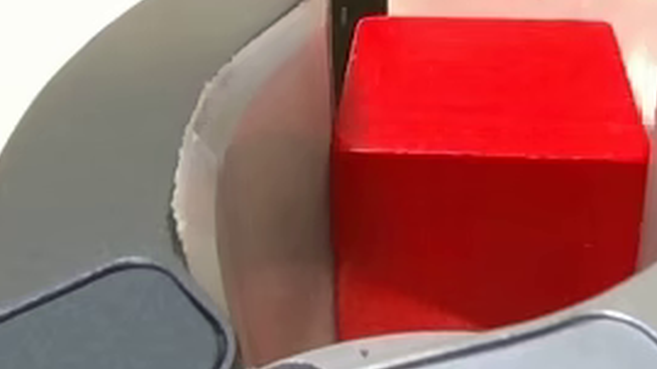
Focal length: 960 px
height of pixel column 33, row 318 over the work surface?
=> 13.1 centimetres.
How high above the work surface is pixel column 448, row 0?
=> 0.0 centimetres.
